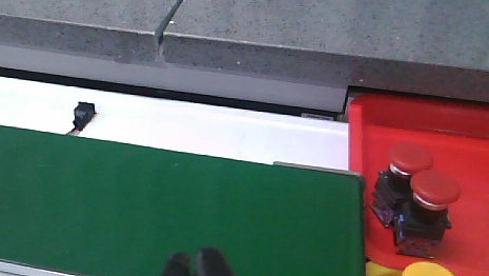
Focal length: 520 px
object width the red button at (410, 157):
0.034 m
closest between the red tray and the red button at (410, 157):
the red button
